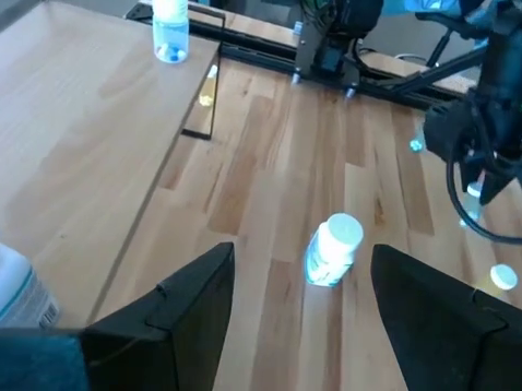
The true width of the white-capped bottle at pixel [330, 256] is forty-eight millimetres.
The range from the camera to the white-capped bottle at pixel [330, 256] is three hundred fifty-nine millimetres.
